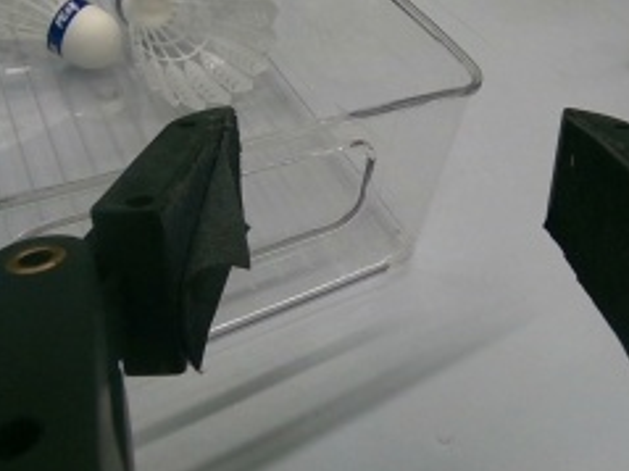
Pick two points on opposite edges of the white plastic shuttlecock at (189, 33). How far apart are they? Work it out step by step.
Actual size ≈ 6.5 cm
Edge pixels: (132, 54), (273, 4)
Size in the image = √((273 − 132)² + (54 − 4)²) = 150 px
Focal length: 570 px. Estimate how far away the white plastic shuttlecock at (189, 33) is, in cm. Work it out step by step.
Depth = focal length × actual size ÷ size in the image = 570 × 6.5 ÷ 150 = 24.7 cm
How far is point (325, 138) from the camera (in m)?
0.135
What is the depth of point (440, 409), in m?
0.168
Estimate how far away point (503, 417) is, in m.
0.170
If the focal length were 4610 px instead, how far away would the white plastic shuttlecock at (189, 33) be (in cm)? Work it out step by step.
Depth = focal length × actual size ÷ size in the image = 4610 × 6.5 ÷ 150 = 199.8 cm
